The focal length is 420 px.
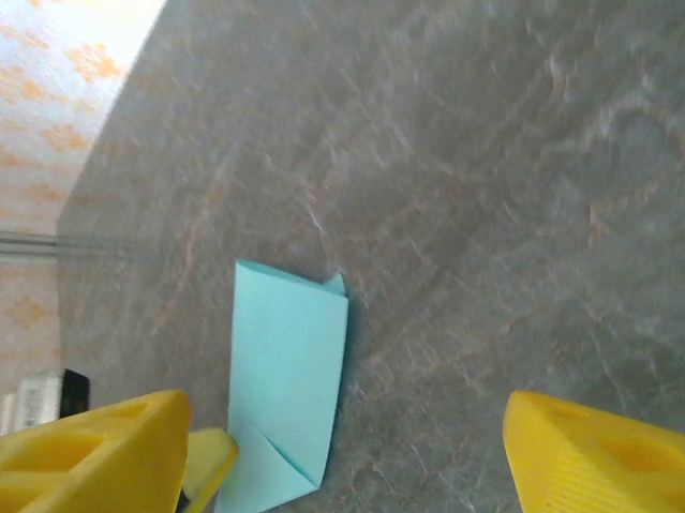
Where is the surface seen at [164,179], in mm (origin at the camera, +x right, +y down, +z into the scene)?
(-169, -73, 397)

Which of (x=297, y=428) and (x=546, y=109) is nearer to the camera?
(x=546, y=109)

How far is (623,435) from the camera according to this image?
7.0 centimetres

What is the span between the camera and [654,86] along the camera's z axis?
12.9 centimetres

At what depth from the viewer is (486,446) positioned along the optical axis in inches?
6.34

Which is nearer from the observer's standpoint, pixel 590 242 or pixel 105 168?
pixel 590 242

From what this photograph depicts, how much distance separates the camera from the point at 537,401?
0.083 meters

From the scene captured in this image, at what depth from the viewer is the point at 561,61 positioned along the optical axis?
0.489 ft

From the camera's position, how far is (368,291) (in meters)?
0.208

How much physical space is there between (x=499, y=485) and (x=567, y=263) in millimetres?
87

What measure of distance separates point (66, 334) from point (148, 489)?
2.194ft

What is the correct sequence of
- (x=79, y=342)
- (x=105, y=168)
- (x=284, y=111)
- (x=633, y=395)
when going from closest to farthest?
(x=633, y=395), (x=284, y=111), (x=105, y=168), (x=79, y=342)

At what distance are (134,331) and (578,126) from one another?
0.429 meters

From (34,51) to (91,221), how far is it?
0.208 meters

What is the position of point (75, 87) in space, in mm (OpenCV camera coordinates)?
(-317, -202, 496)

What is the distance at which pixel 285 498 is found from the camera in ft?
0.791

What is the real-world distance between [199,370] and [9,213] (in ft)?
1.874

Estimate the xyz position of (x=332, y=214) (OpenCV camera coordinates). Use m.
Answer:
(-0.005, -0.023, 0.230)

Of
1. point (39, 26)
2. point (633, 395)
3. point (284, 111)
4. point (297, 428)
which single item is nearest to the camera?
point (633, 395)

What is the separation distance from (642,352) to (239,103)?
0.285 m

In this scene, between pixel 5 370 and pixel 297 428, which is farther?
pixel 5 370

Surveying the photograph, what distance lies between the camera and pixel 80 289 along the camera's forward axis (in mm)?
583

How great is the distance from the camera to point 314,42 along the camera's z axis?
0.820 feet
